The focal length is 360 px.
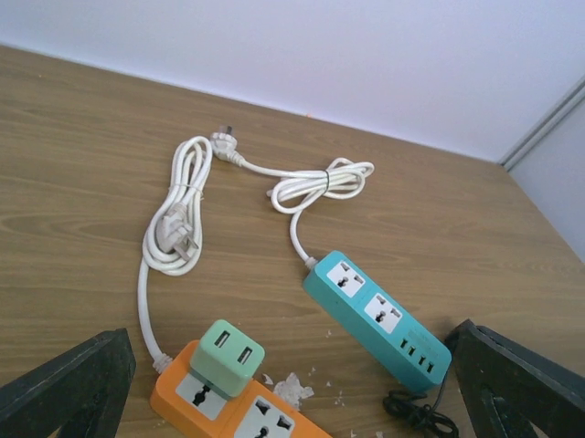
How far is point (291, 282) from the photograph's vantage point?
377 mm

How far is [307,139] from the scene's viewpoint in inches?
22.85

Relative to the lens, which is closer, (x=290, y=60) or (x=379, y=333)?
(x=379, y=333)

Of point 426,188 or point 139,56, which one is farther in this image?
point 426,188

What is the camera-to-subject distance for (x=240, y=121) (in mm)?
543

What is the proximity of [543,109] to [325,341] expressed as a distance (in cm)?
74.5

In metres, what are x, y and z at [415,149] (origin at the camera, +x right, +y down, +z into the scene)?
(0.246, -0.146, 0.710)

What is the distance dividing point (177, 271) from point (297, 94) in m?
0.409

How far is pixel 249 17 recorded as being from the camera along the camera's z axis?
1.659 feet

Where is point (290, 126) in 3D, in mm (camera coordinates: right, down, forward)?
(-2, -159, 589)

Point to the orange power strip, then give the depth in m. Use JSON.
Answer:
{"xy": [228, 411], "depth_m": 0.244}

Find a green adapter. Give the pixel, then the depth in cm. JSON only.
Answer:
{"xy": [224, 356], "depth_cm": 22.3}

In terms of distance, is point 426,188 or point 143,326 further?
point 426,188

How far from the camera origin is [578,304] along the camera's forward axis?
55.7 centimetres

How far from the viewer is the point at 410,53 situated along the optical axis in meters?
0.597

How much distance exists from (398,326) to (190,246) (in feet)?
0.709

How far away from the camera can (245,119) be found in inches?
21.70

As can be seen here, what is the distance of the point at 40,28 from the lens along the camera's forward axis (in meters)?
0.468

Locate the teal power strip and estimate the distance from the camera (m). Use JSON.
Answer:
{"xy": [375, 318], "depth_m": 0.348}

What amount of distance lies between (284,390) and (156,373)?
104 millimetres
